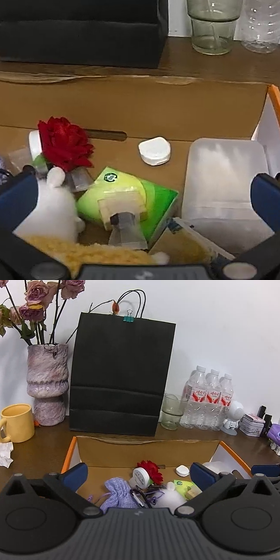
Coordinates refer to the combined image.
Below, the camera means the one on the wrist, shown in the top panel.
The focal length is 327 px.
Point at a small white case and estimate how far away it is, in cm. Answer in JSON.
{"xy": [154, 152], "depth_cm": 29.3}
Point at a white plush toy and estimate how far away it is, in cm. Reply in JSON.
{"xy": [52, 208], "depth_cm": 20.5}
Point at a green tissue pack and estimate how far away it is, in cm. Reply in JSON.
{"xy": [157, 200], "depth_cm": 23.8}
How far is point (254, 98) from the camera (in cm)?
28.3
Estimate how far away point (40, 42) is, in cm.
45.8
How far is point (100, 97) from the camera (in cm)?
30.6
